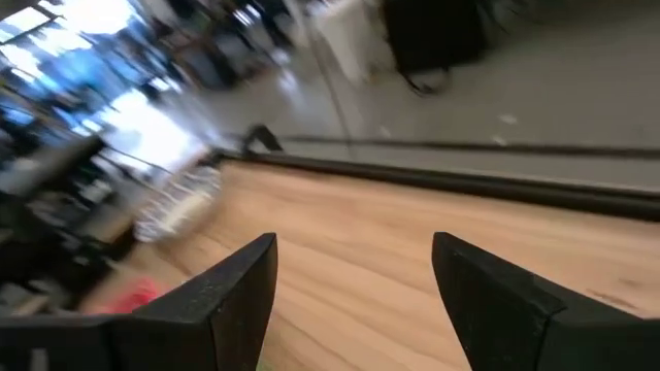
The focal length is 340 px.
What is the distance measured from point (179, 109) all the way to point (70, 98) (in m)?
1.26

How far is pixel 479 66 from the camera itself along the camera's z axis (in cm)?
221.4

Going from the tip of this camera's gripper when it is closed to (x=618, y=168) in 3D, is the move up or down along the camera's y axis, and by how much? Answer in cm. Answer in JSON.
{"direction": "up", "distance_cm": 9.2}

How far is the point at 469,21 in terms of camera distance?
2085 millimetres

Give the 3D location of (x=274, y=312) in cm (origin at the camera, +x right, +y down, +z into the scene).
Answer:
(-6.1, 14.5, 38.7)

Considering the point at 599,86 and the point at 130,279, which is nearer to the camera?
the point at 130,279

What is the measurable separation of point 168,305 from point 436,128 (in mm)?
2021

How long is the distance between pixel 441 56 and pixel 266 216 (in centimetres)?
217.1

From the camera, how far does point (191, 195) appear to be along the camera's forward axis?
687 millimetres

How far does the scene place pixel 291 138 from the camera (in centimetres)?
267.7

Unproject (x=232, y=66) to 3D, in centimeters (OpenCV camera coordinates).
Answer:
(-134.3, -172.4, 473.2)

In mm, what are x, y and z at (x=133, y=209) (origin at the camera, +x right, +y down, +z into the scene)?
(-451, 51, 774)

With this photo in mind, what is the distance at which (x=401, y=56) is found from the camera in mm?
2391

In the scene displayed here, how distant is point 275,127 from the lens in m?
2.97

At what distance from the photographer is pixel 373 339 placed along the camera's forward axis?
312 mm

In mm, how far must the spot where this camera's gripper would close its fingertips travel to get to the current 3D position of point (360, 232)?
317

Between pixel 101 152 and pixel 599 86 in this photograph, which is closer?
pixel 101 152

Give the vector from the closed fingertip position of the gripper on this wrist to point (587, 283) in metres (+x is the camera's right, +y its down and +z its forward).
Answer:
(0.200, 0.059, 0.159)

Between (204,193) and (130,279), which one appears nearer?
(130,279)

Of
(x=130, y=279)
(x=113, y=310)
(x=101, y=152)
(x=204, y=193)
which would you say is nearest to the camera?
(x=113, y=310)

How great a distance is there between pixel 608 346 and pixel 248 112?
147.99 inches

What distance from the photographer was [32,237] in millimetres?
532

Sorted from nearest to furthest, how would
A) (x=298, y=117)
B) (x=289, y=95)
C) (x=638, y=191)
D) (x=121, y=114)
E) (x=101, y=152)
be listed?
(x=638, y=191) → (x=101, y=152) → (x=298, y=117) → (x=289, y=95) → (x=121, y=114)

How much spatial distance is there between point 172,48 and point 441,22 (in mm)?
3823

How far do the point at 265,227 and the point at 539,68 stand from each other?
6.783 ft

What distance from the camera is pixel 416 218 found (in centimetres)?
39.8

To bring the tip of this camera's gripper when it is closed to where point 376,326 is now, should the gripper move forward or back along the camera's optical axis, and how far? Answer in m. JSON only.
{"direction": "forward", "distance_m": 0.212}
